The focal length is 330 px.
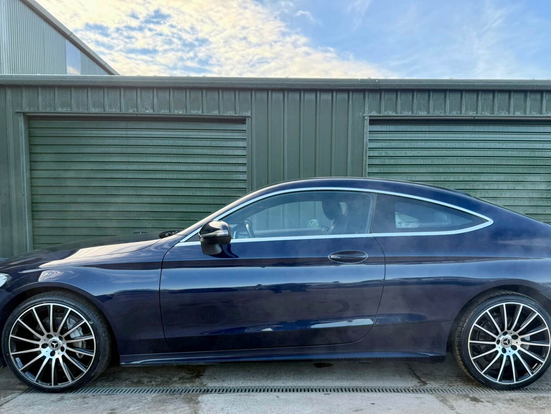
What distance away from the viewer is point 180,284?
2.49 m

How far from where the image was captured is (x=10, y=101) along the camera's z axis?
5580 millimetres

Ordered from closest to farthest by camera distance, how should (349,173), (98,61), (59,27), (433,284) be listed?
(433,284) → (349,173) → (59,27) → (98,61)

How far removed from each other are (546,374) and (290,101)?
180 inches

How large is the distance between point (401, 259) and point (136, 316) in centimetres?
200

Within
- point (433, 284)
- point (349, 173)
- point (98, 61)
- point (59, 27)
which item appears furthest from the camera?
point (98, 61)

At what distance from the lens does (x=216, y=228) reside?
2.44 m

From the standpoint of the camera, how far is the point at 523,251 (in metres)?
2.39

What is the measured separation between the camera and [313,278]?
241 cm

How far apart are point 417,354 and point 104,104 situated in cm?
559

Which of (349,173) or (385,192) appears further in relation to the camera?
(349,173)

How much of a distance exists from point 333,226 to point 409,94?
3.71 m

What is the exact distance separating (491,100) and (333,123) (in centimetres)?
256

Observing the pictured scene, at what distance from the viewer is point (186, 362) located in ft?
8.34

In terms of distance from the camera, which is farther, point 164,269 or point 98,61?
point 98,61

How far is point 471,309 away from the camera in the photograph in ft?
7.98

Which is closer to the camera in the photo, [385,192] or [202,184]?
[385,192]

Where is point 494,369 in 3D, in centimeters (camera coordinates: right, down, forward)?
(167, 123, 245)

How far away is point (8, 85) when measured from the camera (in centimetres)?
554

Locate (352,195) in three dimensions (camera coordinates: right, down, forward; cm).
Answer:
(63, -10, 265)

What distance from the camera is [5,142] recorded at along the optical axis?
5.63m

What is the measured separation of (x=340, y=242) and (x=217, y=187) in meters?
3.50

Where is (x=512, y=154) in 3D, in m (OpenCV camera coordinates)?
(3.94, -0.87, 5.32)
